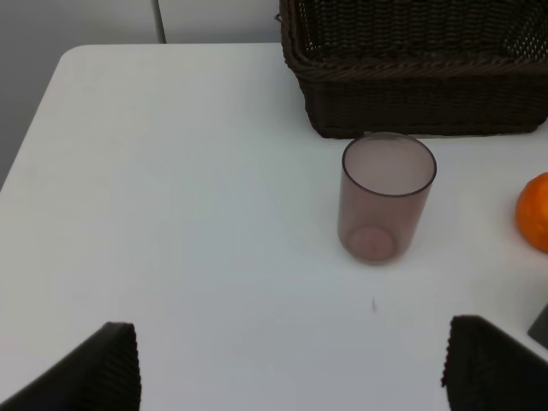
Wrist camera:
> If the orange at (532,209) should be pushed away from the translucent pink cup, do the fingers go on its left or right side in the camera image?
Left.
> Would pulling the dark basket at (446,68) to the right bring it closer to the centre of the photo?
No.
> To push the translucent pink cup toward the orange at (532,209), should I put my hand on the left or right side of the translucent pink cup, as seen from the camera?
Left.
